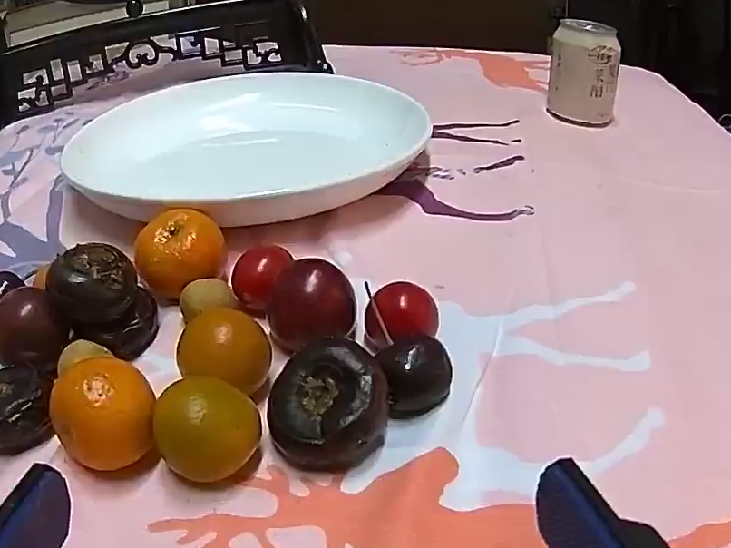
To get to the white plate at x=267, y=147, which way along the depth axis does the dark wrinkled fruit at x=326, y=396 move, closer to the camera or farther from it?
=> Farther.
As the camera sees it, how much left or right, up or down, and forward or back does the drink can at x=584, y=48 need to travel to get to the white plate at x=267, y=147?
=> Left by 0.267 meters, down by 0.103 meters and forward by 0.004 meters.
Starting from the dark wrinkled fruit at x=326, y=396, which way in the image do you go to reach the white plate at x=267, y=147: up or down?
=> Up.
